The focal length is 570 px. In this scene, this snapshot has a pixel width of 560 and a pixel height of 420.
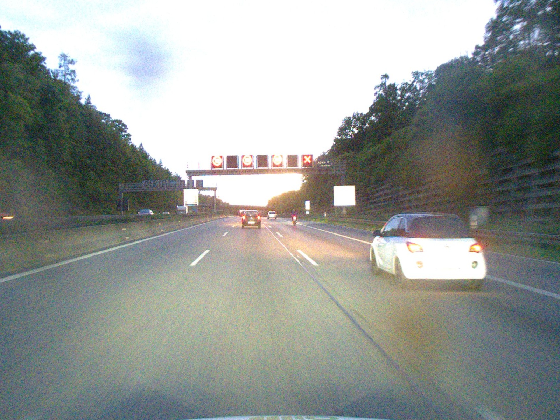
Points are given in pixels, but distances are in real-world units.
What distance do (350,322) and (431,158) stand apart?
1637 inches

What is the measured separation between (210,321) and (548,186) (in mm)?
25174

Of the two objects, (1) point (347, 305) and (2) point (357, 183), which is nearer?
(1) point (347, 305)

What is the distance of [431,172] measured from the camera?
47.1 m

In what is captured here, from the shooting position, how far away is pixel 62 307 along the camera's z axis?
349 inches

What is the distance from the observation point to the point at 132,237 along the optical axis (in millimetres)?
27802

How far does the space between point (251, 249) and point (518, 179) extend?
17725 mm

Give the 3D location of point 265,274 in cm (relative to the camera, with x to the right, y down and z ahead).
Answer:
(-36, 147, 1359)

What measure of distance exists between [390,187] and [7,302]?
53823 millimetres

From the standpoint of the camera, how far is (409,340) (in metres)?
6.84

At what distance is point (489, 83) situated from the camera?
3585cm

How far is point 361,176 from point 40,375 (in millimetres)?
73284

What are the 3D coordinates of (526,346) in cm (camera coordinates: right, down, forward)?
(283, 150, 659)

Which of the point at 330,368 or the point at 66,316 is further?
the point at 66,316

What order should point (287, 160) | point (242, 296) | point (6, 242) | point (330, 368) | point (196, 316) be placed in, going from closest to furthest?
point (330, 368) → point (196, 316) → point (242, 296) → point (6, 242) → point (287, 160)

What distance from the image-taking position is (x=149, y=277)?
1267 cm

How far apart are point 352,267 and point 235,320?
316 inches

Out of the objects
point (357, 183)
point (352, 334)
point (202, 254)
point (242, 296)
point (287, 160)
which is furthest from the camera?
point (357, 183)

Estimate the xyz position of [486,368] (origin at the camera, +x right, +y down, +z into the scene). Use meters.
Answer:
(2.04, 1.49, 5.66)

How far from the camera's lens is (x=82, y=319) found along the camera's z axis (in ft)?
26.1

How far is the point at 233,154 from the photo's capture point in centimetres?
7132

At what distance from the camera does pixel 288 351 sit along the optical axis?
20.5 feet

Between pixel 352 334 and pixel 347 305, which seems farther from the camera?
pixel 347 305
